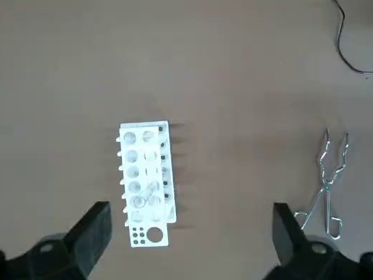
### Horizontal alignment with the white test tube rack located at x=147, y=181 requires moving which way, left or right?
Left.

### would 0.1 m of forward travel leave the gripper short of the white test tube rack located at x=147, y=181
Yes.

